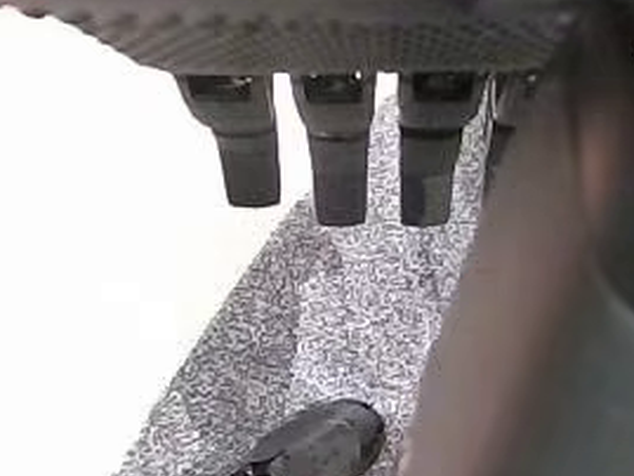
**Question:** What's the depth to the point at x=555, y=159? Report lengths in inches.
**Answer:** The camera is 2.8 inches from the point at x=555, y=159.

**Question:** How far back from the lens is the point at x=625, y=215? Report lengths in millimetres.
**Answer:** 62 millimetres or so.

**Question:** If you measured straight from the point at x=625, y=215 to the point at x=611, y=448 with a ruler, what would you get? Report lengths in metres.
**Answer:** Straight line: 0.027 metres.

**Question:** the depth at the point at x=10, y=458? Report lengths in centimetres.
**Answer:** Depth: 58.6 centimetres.

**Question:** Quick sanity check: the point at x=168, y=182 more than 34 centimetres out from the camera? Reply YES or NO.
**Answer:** YES

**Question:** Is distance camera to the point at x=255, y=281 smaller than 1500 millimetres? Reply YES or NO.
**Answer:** YES

